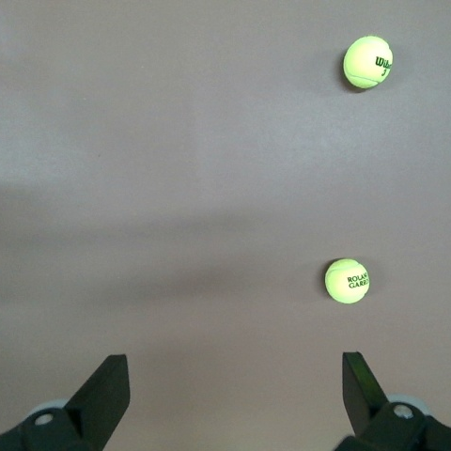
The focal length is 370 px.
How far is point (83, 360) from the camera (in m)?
0.632
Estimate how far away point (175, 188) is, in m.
0.581
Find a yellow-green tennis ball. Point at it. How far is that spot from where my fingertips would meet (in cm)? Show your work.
Where the fingertips would meet: at (235, 359), depth ≈ 16.4 cm
Yellow-green tennis ball: at (368, 56), depth ≈ 48.6 cm
Forward = object depth - fingertip depth = 48.6 - 16.4 = 32.2 cm
Right of the fingertips ≈ 15.8 cm
Down from the fingertips ≈ -28.9 cm
Straight-line distance = √(forward² + right² + down²) = √(32.2² + 15.8² + (-28.9)²) = 46.1 cm
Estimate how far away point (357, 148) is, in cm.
56.7
